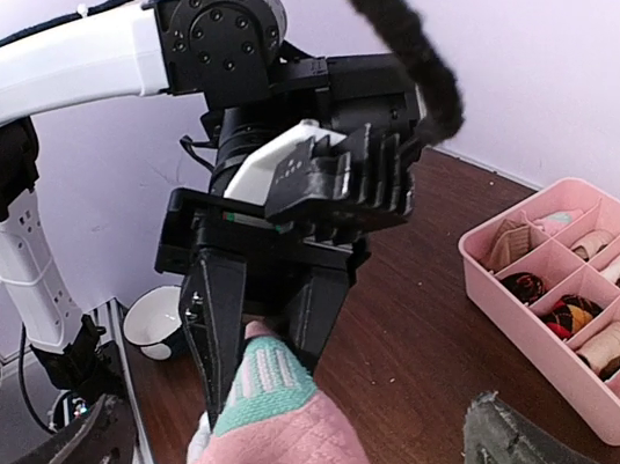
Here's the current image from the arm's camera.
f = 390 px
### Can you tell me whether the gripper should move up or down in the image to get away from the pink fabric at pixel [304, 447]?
up

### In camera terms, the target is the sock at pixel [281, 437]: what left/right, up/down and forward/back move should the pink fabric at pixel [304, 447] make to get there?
0.7 centimeters left, 0.1 centimeters up and 0.3 centimeters forward

